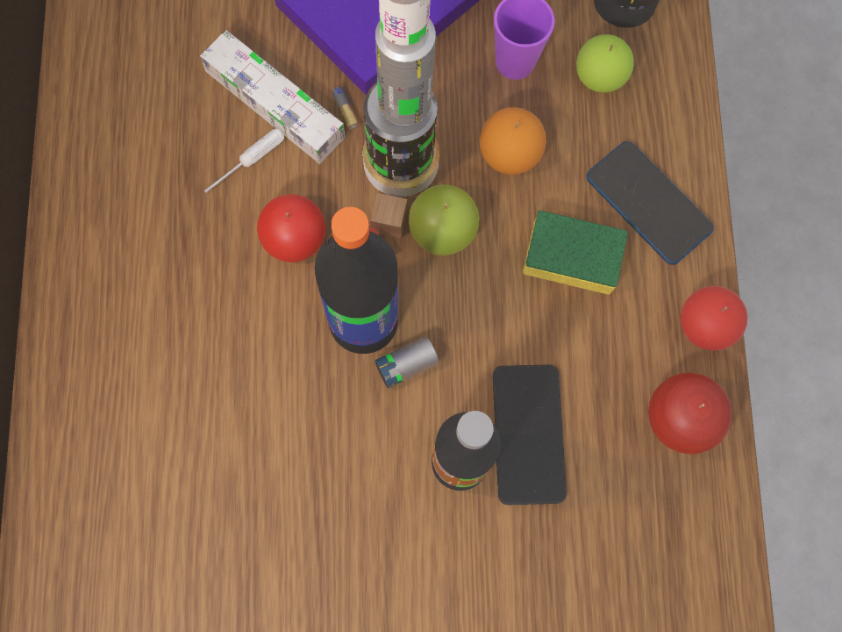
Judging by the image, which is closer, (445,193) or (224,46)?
(445,193)

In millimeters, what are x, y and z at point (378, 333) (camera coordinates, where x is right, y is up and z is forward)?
(-43, -17, 1026)

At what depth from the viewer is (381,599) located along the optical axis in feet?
3.38

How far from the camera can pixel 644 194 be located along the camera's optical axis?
3.746 ft

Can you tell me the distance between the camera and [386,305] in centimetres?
95.0

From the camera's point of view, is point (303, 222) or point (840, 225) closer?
point (303, 222)

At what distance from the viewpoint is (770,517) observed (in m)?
1.67

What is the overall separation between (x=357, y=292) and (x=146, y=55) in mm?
480

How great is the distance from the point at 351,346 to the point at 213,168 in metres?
0.27

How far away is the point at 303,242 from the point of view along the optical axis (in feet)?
3.50

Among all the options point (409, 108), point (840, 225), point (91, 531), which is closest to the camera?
point (409, 108)

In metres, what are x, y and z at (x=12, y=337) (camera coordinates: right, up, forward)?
(-0.435, -0.023, 1.080)

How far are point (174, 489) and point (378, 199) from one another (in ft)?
1.23

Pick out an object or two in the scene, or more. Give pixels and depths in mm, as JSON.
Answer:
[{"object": "battery", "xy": [346, 108], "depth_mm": 1156}, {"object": "cup", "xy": [523, 30], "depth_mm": 1166}]

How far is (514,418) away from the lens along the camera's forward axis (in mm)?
1073

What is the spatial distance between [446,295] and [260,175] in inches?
9.97

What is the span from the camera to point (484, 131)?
1112mm

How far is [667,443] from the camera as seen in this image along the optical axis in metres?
1.03
